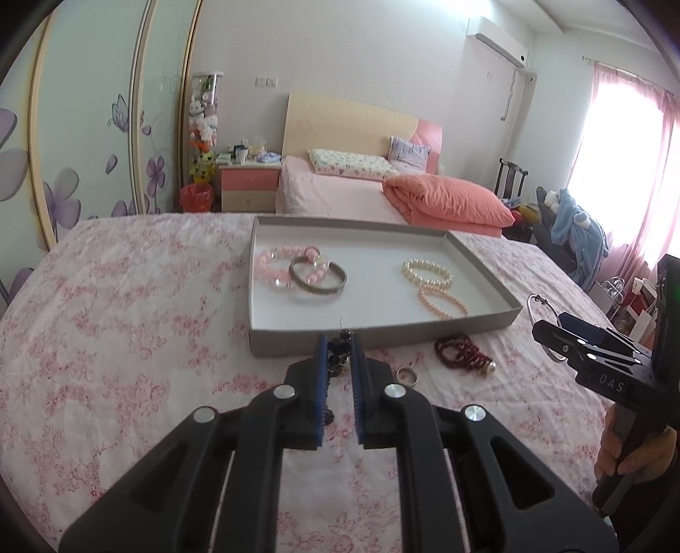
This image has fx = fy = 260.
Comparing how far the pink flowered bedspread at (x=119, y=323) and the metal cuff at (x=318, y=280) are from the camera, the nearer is the pink flowered bedspread.
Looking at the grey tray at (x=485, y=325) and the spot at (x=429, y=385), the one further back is the grey tray at (x=485, y=325).
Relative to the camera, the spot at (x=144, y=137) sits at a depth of 40.2 inches.
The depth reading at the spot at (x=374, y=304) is 11.3 inches.
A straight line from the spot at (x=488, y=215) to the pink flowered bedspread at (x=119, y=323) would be 61.5 inches long.
